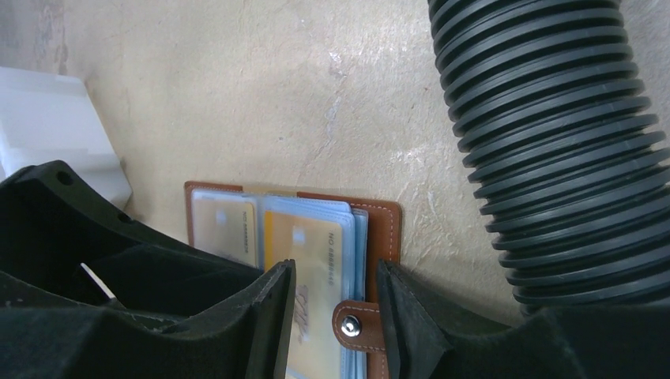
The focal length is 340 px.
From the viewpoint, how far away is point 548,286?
0.088 metres

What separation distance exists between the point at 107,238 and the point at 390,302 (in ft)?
0.453

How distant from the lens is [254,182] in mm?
206

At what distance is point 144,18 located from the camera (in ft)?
0.871

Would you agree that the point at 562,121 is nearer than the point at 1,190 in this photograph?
Yes

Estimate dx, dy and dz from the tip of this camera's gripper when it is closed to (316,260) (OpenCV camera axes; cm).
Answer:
(-1.0, 0.5, 1.6)

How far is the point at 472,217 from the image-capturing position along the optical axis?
0.434 feet

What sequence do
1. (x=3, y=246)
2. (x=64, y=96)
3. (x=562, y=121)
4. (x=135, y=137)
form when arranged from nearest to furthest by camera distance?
(x=562, y=121)
(x=3, y=246)
(x=135, y=137)
(x=64, y=96)

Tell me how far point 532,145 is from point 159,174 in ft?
0.882

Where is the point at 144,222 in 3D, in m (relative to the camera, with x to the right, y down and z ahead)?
(-0.172, 0.024, 0.296)

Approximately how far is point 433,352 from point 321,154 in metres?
0.117

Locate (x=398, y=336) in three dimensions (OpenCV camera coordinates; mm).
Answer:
(19, 47, 114)

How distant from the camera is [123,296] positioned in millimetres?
181

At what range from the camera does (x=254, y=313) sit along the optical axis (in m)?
0.086

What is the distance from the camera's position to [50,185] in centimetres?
15.2

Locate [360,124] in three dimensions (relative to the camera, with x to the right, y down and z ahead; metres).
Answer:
(0.009, -0.032, 0.158)

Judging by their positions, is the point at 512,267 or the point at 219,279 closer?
the point at 512,267

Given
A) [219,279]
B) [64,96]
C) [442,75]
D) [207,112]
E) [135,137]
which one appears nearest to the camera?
[442,75]

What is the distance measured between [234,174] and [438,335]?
6.95 inches

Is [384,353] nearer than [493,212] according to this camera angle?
No

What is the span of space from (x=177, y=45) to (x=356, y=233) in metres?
0.196

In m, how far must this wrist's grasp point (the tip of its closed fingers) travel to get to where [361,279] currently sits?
0.017

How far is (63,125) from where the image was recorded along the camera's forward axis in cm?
29.3

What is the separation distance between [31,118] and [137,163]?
3.34 inches

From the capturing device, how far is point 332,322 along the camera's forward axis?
15.7 cm

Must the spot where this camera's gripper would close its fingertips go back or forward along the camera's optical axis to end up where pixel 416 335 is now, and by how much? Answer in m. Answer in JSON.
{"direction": "back", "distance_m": 0.060}

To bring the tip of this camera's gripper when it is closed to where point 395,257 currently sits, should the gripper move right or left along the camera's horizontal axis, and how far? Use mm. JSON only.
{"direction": "right", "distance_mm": 26}
